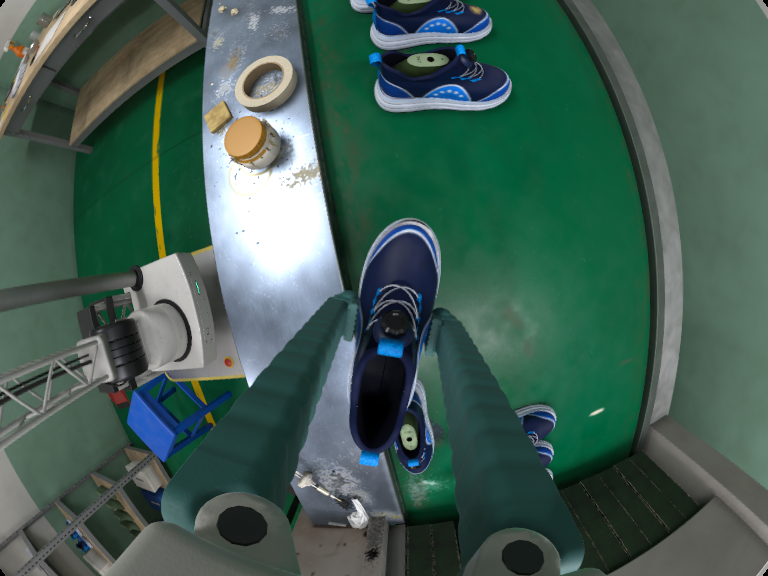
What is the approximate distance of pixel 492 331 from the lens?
46.4cm

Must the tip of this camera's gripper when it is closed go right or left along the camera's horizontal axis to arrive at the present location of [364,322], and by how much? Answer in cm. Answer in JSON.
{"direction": "left", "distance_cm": 2.7}

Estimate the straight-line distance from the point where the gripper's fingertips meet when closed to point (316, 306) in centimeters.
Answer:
17.7

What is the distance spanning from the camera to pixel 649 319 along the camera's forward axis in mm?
440

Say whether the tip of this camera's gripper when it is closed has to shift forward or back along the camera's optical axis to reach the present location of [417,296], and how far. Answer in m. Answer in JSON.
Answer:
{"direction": "back", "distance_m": 0.049}

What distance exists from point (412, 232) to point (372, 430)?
200 mm

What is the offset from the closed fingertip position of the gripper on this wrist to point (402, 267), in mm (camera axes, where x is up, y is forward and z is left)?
(55, -46, -7)

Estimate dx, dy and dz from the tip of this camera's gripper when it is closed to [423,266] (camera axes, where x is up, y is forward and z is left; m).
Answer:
(0.056, -0.041, -0.027)

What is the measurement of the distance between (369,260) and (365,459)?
192mm

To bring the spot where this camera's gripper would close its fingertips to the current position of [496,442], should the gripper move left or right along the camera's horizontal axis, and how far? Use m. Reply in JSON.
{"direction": "right", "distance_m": 0.029}

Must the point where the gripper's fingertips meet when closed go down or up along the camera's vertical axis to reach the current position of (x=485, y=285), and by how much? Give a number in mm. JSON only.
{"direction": "up", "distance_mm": 41}

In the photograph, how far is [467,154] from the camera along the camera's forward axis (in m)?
0.430

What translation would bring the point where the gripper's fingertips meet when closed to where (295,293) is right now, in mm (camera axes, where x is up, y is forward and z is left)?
(28, 135, 148)

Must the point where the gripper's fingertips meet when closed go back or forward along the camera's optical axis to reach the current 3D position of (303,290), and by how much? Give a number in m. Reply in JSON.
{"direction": "forward", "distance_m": 0.134}

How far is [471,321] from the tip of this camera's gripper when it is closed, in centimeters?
21.4

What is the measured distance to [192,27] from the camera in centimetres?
74.1

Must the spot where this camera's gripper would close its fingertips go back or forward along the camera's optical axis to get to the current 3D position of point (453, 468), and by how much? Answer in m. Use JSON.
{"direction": "back", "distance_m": 0.200}

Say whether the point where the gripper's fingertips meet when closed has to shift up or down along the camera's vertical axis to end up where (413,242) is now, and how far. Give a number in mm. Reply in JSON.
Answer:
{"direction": "up", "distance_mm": 78}

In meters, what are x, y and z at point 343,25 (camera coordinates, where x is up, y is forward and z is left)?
(0.533, 0.405, 0.082)

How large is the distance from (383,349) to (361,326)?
0.211 ft
